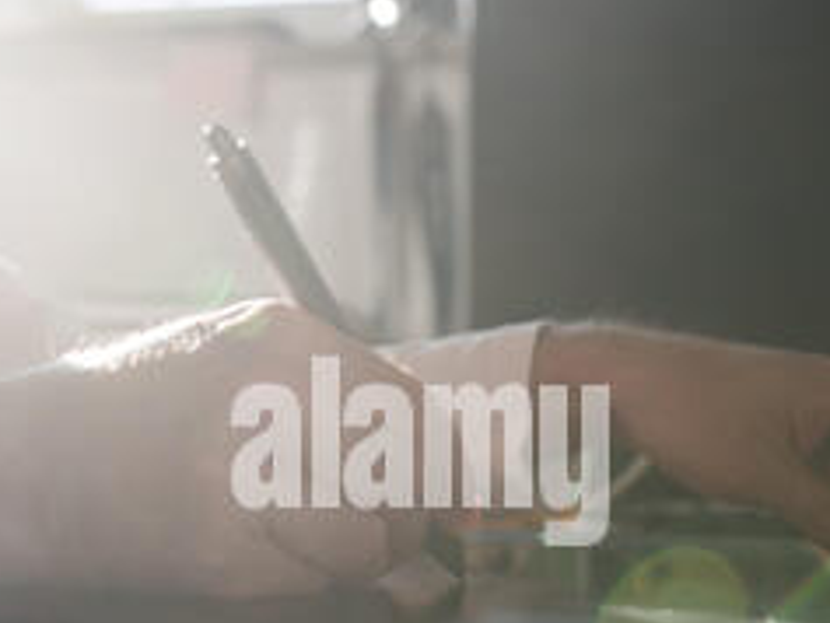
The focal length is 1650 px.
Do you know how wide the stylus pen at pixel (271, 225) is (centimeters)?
1.2 cm
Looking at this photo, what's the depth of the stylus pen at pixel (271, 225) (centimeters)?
47.9 cm
